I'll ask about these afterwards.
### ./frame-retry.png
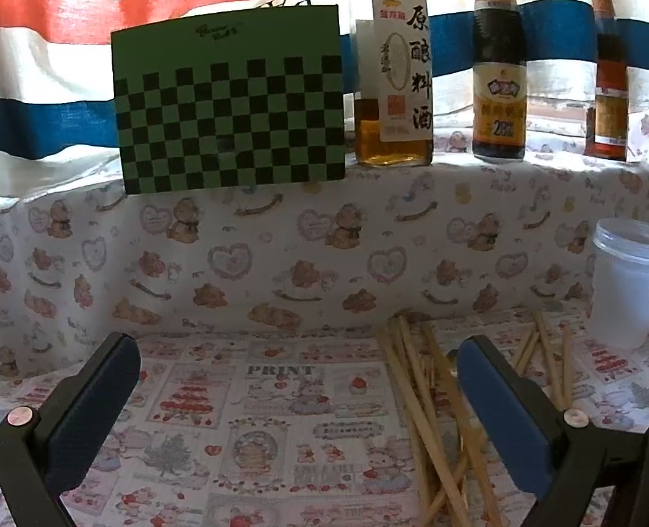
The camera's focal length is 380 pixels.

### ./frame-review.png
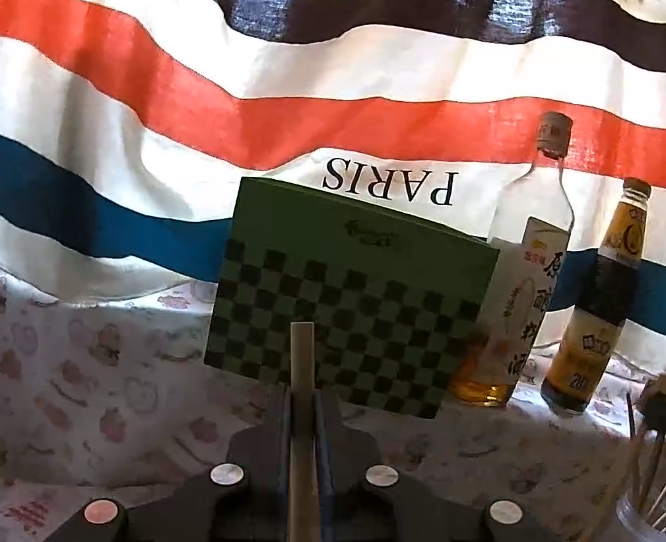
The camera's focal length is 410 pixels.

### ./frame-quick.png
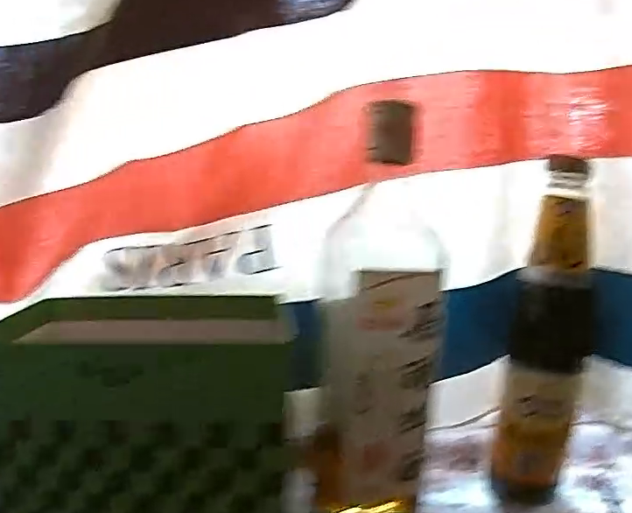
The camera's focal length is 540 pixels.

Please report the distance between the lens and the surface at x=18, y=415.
That's 233 millimeters.
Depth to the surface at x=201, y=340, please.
It's 241 millimeters away.
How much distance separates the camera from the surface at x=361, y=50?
The depth is 326 millimeters.
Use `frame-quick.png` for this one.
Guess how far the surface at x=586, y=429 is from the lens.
That's 424 millimeters.
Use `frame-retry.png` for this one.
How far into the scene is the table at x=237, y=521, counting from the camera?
I'd say 162 millimeters.
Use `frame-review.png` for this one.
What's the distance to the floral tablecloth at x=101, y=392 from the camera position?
Its depth is about 295 millimeters.
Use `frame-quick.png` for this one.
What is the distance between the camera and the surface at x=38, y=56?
I'd estimate 333 millimeters.
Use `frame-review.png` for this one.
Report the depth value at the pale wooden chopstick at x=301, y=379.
127 millimeters, roughly.
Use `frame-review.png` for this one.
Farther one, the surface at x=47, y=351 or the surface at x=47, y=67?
The surface at x=47, y=351 sits farther back.
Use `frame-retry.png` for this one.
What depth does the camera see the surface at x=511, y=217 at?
322 millimeters from the camera.
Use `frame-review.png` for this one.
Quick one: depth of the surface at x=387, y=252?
Maybe 253 millimeters.
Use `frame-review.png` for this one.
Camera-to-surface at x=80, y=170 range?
280 millimeters.
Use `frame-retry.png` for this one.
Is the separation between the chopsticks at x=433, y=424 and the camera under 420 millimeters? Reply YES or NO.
YES.
